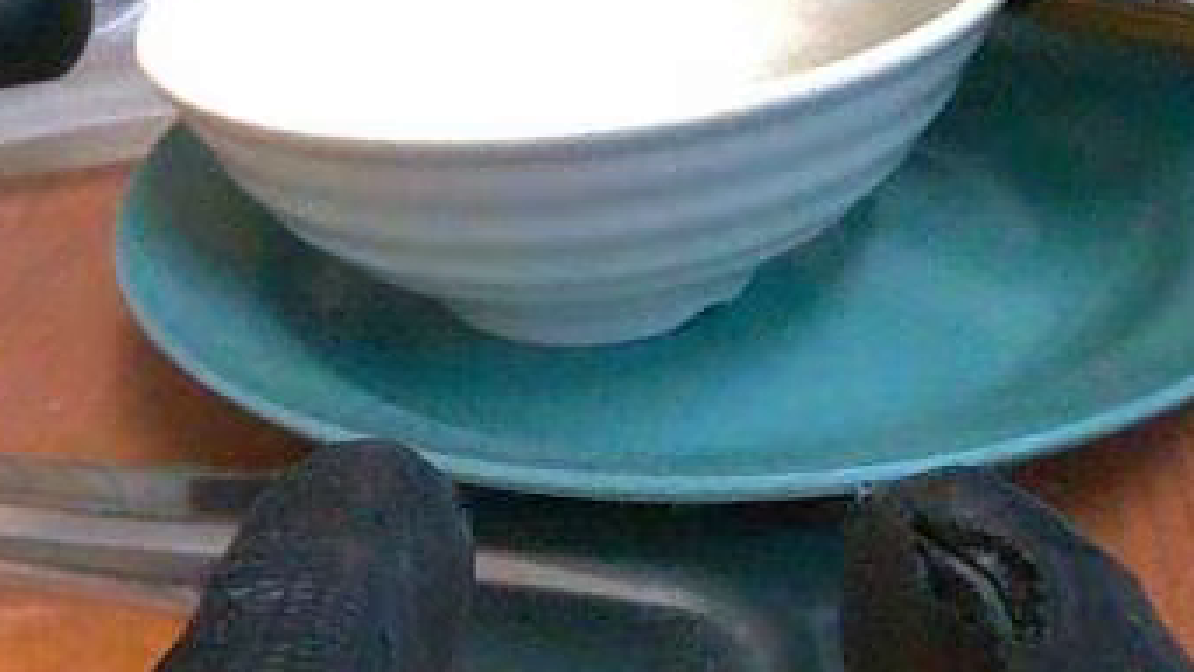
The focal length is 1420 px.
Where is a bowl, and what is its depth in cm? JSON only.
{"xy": [558, 89], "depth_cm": 30.9}
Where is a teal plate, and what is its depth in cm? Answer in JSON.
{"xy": [1118, 222], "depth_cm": 26.8}
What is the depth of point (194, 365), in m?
0.229
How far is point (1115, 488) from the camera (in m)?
0.230
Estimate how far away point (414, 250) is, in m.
0.228
